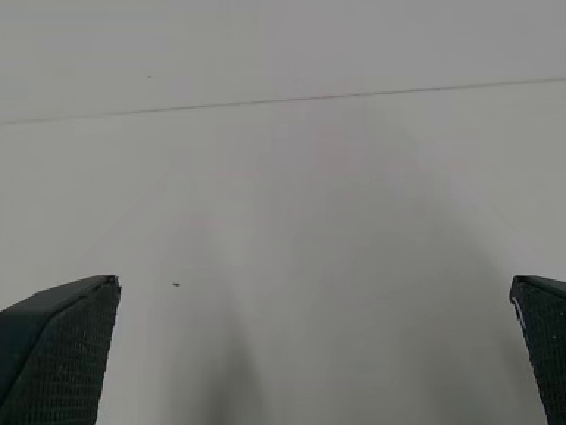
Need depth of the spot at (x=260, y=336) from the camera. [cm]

16.2

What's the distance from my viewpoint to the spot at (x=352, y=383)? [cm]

14.8

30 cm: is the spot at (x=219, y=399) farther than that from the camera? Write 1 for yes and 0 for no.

0

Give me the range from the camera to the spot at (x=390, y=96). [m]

0.251

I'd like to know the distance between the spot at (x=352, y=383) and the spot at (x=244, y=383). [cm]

2.8

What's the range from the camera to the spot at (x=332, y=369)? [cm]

15.2

